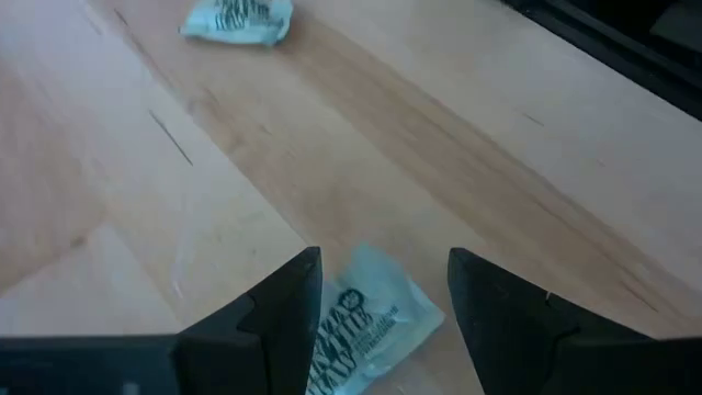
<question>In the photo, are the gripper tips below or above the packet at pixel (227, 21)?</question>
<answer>below</answer>
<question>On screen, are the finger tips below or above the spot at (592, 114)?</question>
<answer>below</answer>
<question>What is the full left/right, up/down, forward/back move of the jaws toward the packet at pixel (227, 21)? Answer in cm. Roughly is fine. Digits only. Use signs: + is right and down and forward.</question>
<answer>-7, -8, 8</answer>
